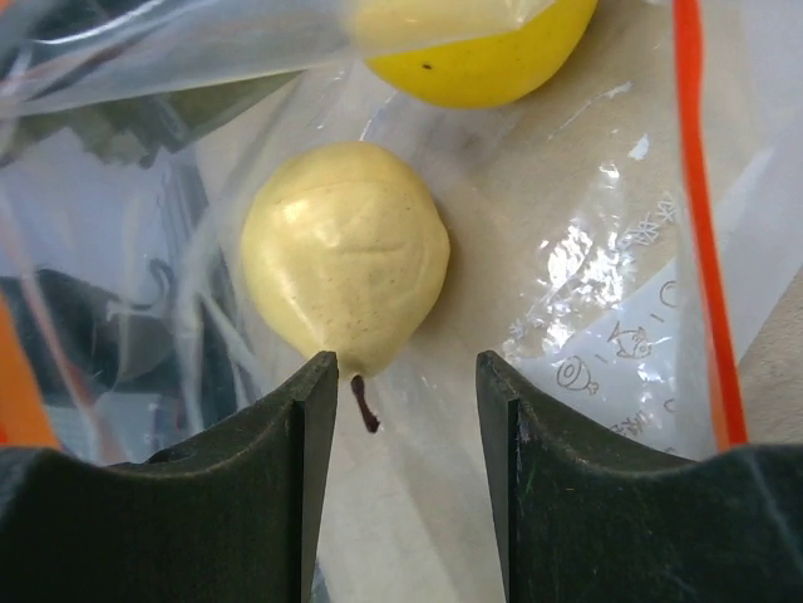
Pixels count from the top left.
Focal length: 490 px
**Question:** To get the yellow fruit located at 477,50 sliding toward the zip strip, which side of it do I hit, right or left, camera view?
**Answer:** left

**Question:** Copying the photo's arrangement of the zip strip and the yellow fruit located at 477,50 onto a shelf, which side would the yellow fruit located at 477,50 occupy, left or right?
**Answer:** left

